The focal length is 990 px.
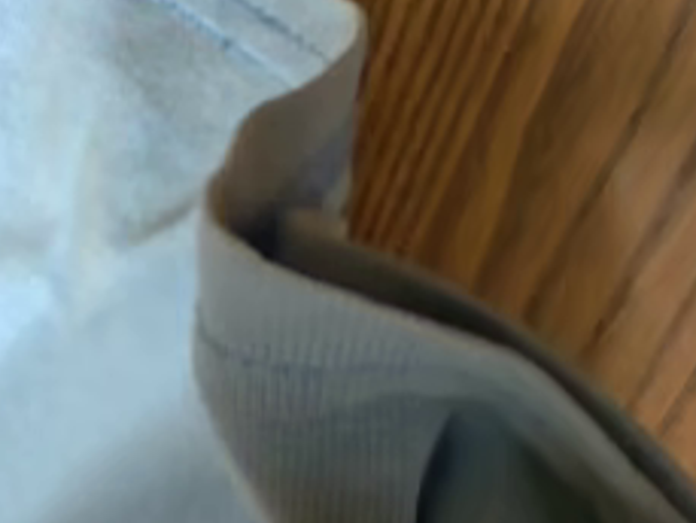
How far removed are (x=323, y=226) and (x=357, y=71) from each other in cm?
2.6

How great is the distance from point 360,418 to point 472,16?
70 mm

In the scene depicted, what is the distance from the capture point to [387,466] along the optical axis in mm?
106

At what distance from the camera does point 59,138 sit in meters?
0.178

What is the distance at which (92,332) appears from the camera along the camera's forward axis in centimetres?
20.0

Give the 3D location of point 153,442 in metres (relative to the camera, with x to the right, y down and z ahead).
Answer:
(-0.041, 0.039, 0.211)

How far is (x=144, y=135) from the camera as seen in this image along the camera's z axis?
6.78 inches

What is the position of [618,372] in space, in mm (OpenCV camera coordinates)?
(49, 20, 174)

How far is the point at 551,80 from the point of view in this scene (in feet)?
0.495

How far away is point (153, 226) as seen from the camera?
0.182 meters

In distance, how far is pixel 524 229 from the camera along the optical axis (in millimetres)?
165

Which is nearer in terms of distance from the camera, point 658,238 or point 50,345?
point 658,238

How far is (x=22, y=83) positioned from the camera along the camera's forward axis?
174mm

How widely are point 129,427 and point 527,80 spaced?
11.3 cm

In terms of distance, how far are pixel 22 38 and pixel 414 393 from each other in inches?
4.00

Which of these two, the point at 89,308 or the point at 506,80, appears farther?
the point at 89,308

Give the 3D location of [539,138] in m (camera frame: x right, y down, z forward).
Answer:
(0.031, -0.019, 0.156)

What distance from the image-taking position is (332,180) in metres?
0.167

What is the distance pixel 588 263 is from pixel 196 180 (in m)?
0.069

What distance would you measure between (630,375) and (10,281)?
12.1 cm

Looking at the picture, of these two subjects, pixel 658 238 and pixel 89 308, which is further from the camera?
pixel 89 308
